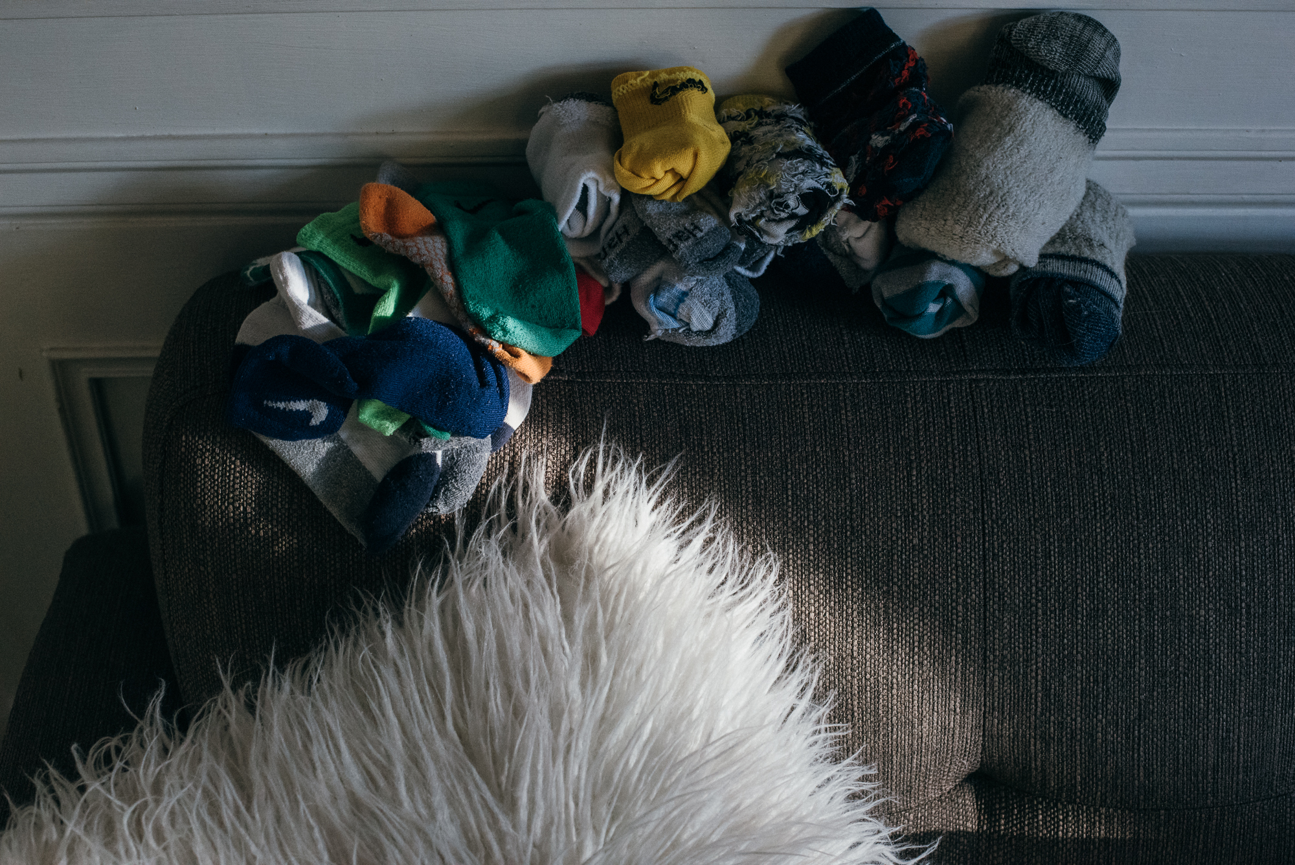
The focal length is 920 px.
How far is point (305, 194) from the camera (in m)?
0.68
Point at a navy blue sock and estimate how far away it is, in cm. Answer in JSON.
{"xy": [369, 372], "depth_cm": 51.5}
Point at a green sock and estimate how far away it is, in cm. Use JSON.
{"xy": [509, 265], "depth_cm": 55.8}
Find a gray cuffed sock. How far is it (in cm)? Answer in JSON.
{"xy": [1019, 146], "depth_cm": 57.1}
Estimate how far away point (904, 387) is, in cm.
62.2
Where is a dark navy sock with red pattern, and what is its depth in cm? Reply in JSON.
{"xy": [874, 113], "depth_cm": 58.7}
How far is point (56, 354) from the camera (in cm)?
73.9
